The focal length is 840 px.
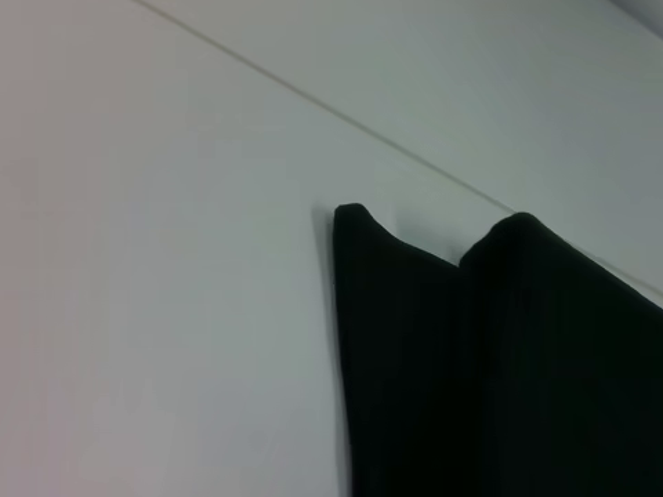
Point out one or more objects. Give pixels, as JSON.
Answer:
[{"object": "shirt", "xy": [554, 421]}]

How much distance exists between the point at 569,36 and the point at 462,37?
210 millimetres

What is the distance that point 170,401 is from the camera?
21.6 cm

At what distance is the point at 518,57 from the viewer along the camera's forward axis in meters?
0.594

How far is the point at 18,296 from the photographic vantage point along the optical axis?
213 mm

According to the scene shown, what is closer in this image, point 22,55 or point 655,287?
point 22,55

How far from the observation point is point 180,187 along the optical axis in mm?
279

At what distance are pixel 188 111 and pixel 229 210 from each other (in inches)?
1.96

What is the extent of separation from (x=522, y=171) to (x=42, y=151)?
280 mm

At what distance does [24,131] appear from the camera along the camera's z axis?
0.255 metres

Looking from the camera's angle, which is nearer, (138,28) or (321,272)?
(321,272)

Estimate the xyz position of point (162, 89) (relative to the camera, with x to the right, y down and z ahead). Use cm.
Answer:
(-6.2, -5.8, 31.3)

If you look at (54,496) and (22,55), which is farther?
(22,55)

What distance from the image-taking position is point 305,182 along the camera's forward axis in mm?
325

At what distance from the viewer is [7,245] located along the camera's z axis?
22.2 cm

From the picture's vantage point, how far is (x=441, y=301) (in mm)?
316

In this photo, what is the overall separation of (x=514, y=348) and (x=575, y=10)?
56.9 cm

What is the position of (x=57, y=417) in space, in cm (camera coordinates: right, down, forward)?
(-6.3, 3.9, 19.5)
